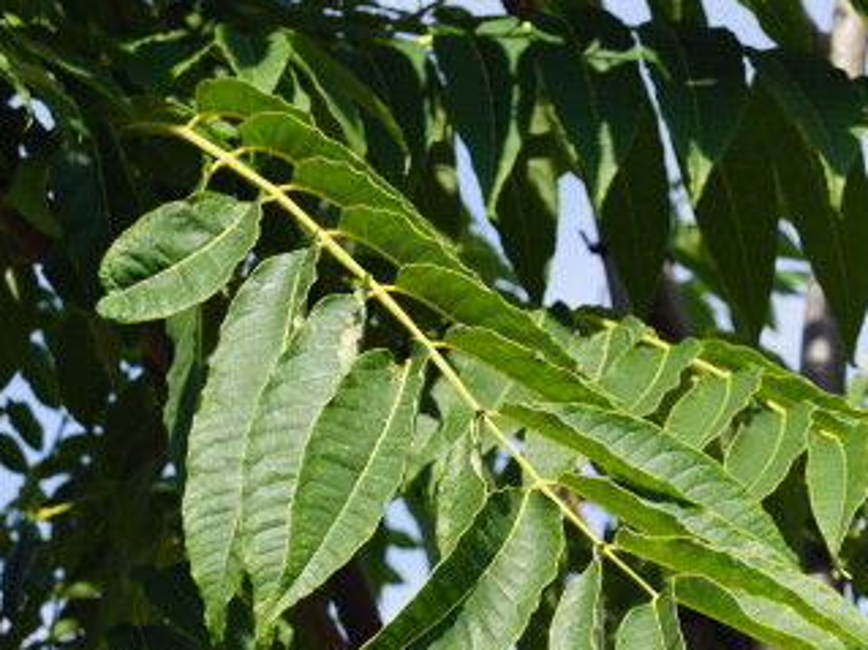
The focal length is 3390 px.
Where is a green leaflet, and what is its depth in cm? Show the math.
Position in the image: (232, 422)
Edge pixels: (208, 624), (276, 257)
Apparent size = sqrt((276 - 208)^2 + (624 - 257)^2) = 373 px
True size ≈ 11.6 cm
Distance from the camera = focal length * true size / apparent size = 3390 * 11.6 / 373 = 105.4 cm
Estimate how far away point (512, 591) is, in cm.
100.9
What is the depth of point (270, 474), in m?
1.024
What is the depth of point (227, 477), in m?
1.042
